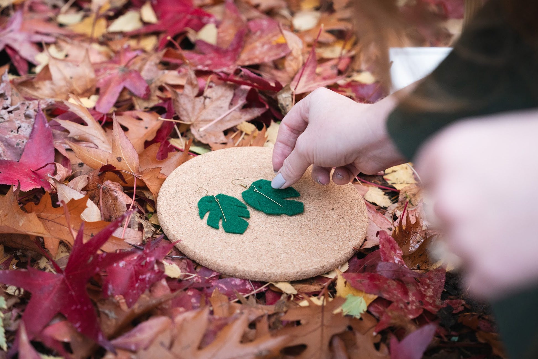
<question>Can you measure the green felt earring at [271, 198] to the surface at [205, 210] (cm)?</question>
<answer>around 6.2 cm</answer>
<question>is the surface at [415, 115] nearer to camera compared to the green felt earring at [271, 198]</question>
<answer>yes</answer>
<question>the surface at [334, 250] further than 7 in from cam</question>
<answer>yes</answer>
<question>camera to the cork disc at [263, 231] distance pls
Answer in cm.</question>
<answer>around 46.8 cm</answer>
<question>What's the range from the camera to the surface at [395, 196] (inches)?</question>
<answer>around 21.4 in</answer>
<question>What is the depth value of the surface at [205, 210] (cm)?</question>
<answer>around 47.6 cm</answer>
